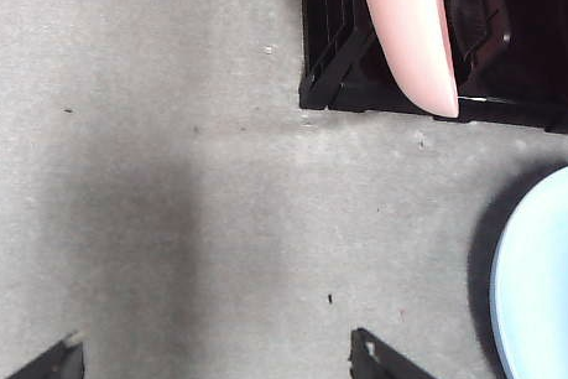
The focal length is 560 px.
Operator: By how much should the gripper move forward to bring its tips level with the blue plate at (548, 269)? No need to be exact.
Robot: Around 205 mm.
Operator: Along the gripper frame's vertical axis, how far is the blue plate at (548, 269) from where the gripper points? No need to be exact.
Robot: Down 81 mm.
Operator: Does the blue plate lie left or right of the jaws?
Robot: Right.
